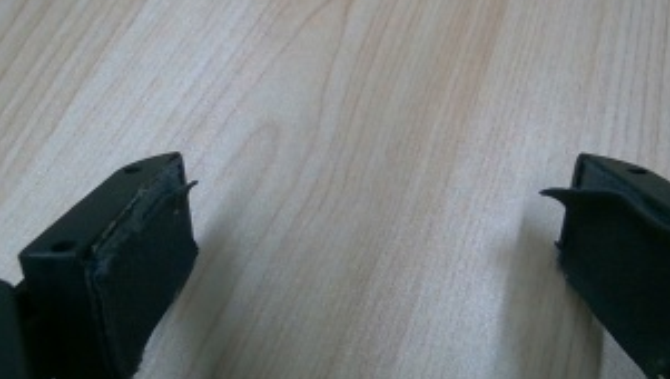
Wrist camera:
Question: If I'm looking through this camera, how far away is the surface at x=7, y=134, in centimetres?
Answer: 13.2 cm

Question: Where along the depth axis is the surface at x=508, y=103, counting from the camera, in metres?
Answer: 0.137 m

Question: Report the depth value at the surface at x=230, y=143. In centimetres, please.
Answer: 13.2 cm

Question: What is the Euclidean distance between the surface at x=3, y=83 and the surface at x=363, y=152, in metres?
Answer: 0.103 m

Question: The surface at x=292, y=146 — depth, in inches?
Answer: 5.2 in

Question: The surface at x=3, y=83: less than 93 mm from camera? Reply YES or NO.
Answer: NO

